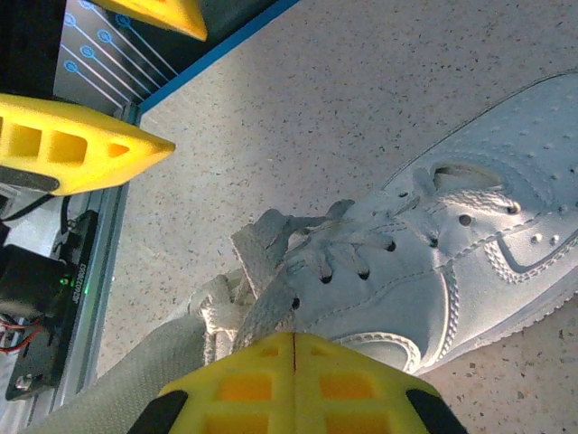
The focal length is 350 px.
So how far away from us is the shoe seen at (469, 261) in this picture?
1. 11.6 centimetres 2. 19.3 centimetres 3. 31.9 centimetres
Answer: 1
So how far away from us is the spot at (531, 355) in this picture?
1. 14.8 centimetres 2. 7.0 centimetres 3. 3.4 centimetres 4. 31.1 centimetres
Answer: 1
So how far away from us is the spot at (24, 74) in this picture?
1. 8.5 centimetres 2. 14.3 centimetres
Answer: 2
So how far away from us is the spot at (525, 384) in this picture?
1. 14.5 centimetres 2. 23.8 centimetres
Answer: 1
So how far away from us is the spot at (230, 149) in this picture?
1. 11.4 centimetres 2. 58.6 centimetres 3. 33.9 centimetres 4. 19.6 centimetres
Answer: 3
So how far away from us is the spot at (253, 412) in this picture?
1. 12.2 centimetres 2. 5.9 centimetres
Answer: 2
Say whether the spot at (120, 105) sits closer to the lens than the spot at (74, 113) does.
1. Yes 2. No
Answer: 2
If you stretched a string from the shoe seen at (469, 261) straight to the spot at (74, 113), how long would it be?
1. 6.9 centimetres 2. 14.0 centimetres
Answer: 2
